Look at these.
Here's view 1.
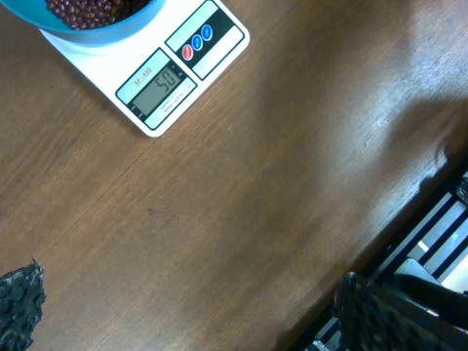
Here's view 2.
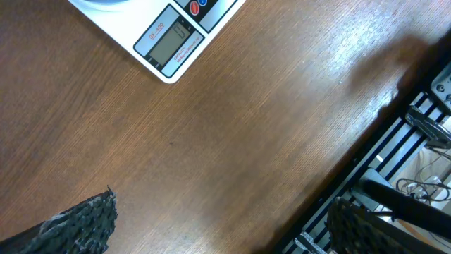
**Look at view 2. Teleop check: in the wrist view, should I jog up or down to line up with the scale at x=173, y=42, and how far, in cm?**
4.3 up

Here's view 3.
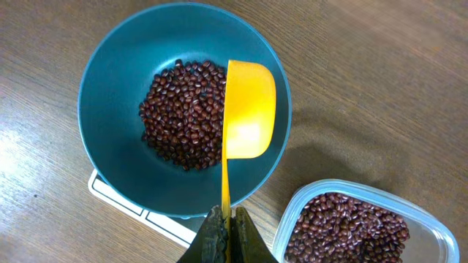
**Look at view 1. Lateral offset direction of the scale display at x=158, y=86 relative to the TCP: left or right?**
left

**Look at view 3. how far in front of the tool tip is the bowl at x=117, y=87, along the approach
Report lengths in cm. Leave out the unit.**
14.2

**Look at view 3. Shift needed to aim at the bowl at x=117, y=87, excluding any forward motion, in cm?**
10.6 to the left and 1.7 up

